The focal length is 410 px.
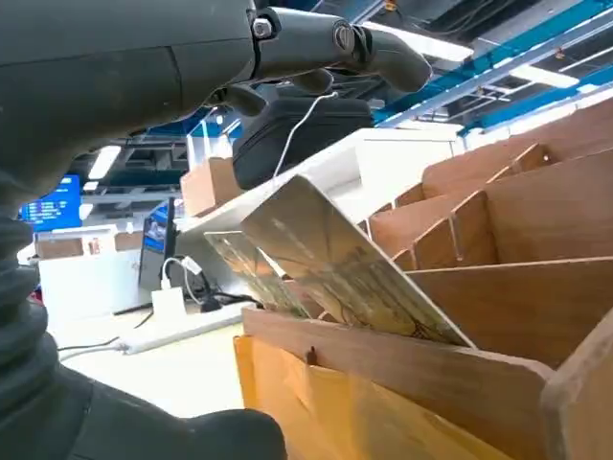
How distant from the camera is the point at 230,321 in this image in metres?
0.685

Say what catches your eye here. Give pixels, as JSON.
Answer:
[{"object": "leaning card", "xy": [346, 264]}]

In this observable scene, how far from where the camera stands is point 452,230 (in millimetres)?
186

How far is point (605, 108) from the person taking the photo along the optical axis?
0.620 feet

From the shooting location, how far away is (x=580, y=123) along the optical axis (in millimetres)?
199
